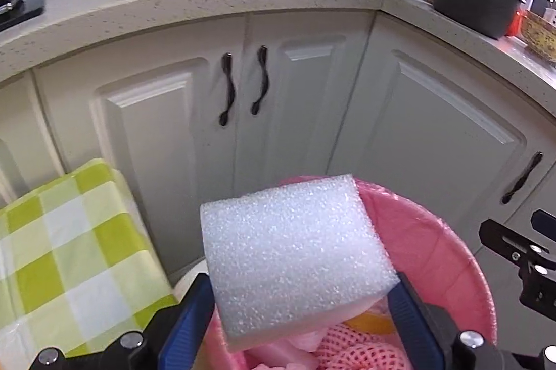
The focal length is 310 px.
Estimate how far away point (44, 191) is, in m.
0.29
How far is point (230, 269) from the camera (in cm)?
9.7
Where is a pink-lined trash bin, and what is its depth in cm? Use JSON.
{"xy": [424, 250], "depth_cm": 29.9}
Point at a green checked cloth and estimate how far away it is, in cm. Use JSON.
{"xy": [64, 270], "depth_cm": 24.5}
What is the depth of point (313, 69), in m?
0.55
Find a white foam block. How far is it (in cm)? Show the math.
Pixel: (297, 259)
Edge pixels: (211, 280), (378, 236)
Apparent size = √((378 - 211)² + (280 - 236)²) = 173 px
True size ≈ 6.1 cm
Distance = focal length · true size / apparent size = 310 · 6.1 / 173 = 10.9 cm
